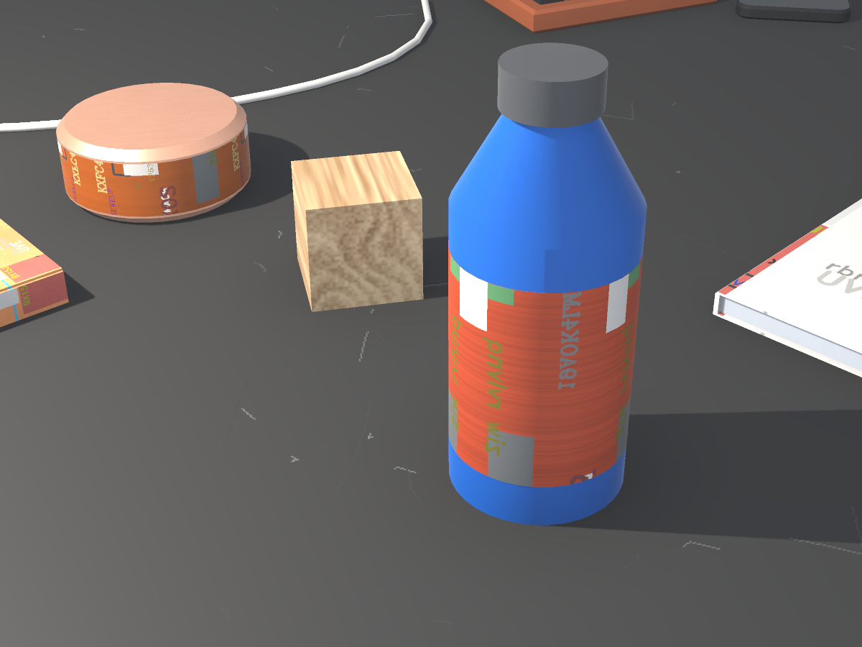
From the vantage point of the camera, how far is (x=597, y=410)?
0.40 metres

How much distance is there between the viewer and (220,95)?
624mm

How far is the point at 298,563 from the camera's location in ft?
1.32

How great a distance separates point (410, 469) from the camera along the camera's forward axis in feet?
1.45

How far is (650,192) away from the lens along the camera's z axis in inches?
24.18

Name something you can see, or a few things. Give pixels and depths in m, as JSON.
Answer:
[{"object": "cube", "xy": [358, 230], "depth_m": 0.512}]

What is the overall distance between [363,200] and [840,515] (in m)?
0.21

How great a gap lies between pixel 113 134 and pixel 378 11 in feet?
0.95

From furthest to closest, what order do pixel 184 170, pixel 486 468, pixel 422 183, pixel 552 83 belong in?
pixel 422 183 → pixel 184 170 → pixel 486 468 → pixel 552 83

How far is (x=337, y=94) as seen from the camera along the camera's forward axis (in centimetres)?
71.7

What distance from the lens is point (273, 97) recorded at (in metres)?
0.71

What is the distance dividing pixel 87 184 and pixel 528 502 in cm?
27.6

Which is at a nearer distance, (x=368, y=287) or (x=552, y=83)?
(x=552, y=83)

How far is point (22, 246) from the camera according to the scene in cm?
54.2

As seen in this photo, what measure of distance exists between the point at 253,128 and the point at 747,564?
1.233 ft

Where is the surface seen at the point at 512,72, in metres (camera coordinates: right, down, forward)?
(0.022, -0.067, 0.361)

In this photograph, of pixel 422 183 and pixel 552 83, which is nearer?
pixel 552 83

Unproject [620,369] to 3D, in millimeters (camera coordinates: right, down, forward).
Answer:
(56, 14, 398)
